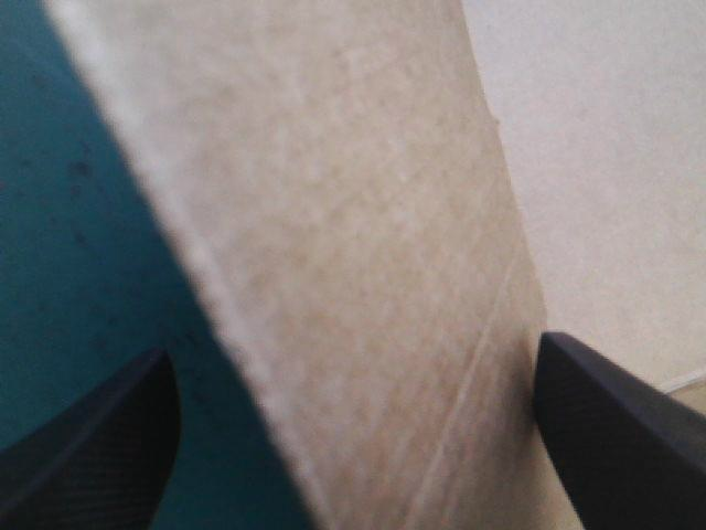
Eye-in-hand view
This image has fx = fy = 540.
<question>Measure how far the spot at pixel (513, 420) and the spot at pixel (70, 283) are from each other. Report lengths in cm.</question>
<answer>12.4</answer>
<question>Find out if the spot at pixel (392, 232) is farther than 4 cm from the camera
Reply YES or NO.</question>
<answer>YES.</answer>
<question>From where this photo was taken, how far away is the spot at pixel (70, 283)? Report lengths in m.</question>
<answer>0.157</answer>
